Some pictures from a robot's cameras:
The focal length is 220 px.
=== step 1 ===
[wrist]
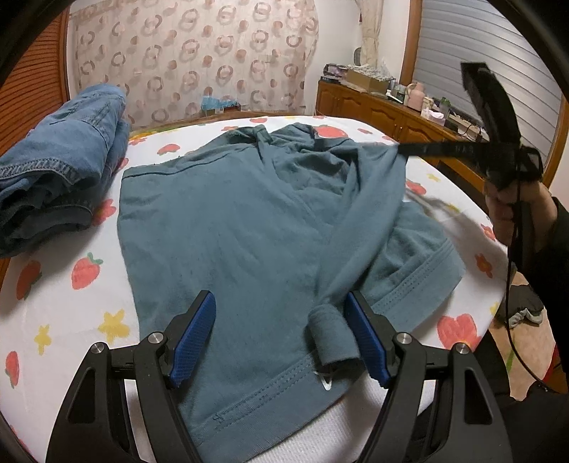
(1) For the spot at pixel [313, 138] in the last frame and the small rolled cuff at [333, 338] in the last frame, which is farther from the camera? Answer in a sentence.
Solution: I think the spot at pixel [313, 138] in the last frame.
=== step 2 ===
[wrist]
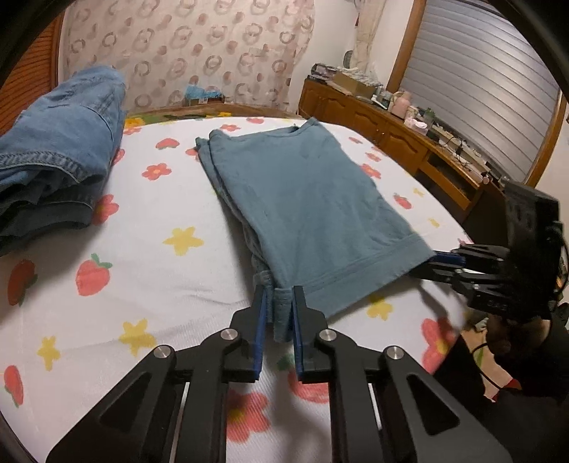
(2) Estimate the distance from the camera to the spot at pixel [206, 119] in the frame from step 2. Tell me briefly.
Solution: The depth is 0.343m.
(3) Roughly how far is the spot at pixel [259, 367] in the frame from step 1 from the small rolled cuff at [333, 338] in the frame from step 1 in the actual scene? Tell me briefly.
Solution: Close to 0.038m.
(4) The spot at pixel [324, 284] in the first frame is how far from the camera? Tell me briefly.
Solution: Around 0.126m.
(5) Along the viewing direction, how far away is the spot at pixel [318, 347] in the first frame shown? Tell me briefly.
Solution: Maybe 0.093m.
